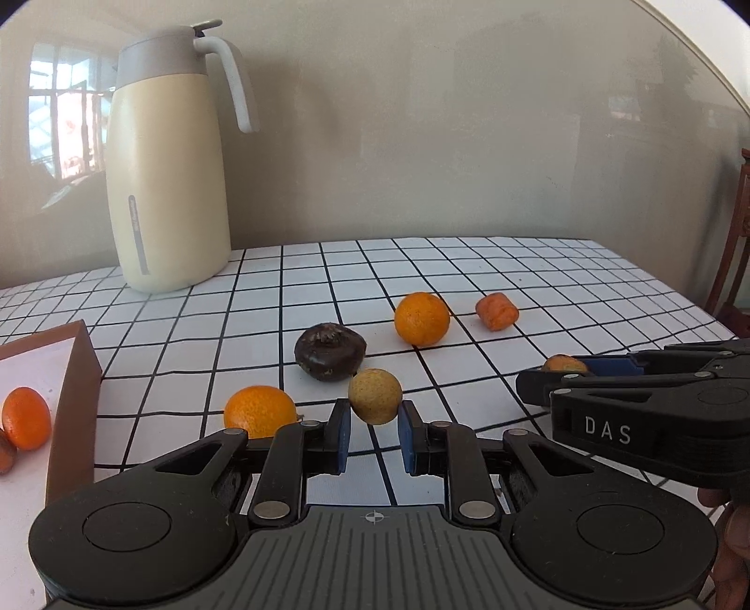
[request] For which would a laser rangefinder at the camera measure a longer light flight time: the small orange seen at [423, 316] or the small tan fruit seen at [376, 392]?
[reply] the small orange
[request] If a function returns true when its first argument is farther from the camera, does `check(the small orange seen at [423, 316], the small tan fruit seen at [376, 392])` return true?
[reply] yes
